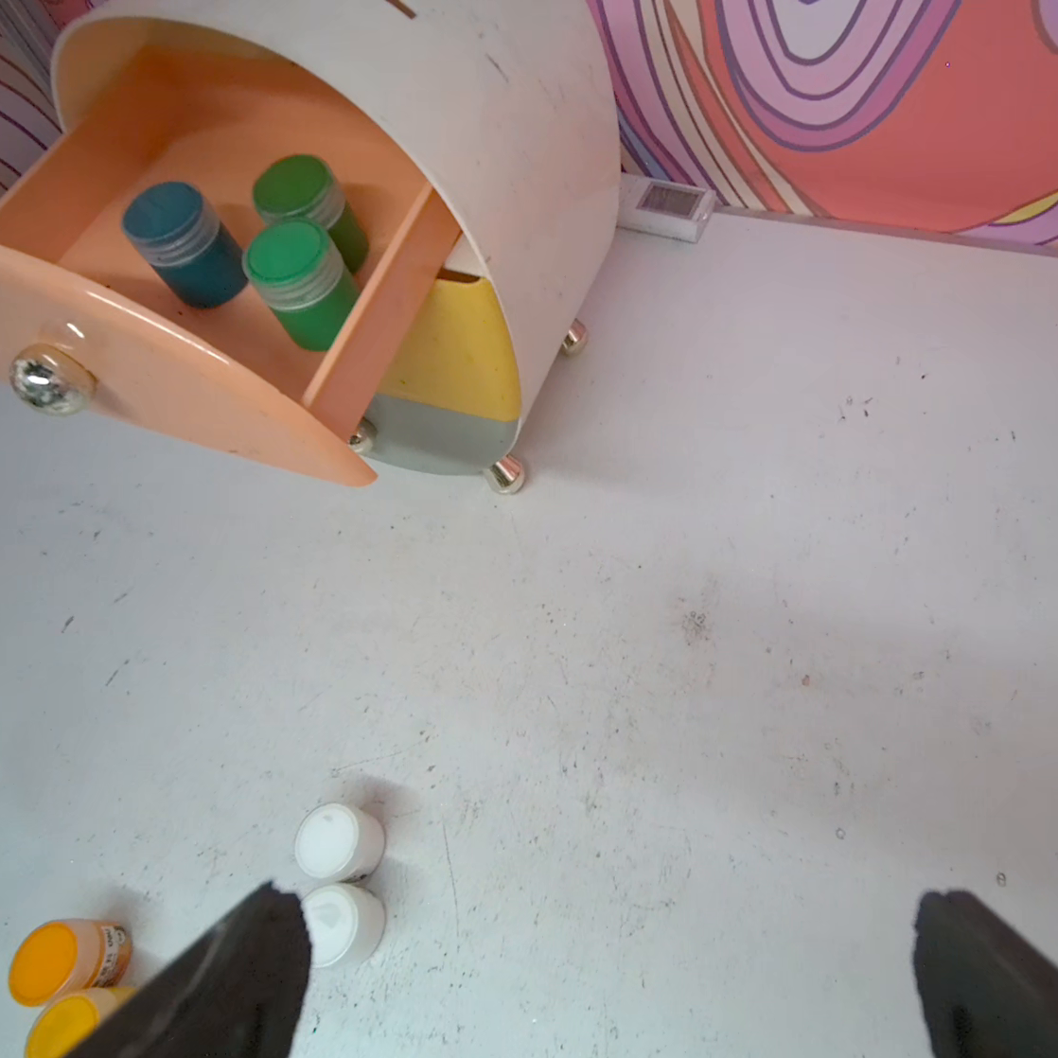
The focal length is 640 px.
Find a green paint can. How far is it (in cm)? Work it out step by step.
Position in the image: (296, 270)
Edge pixels: (270, 308), (342, 256)
Apparent size = √((342 - 270)² + (308 - 256)²) = 89 px
True size ≈ 3.4 cm
Depth = focal length × true size / apparent size = 640 × 3.4 / 89 = 24.4 cm
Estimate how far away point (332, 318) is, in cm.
26.0
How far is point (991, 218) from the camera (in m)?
0.535
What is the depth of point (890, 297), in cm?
50.4
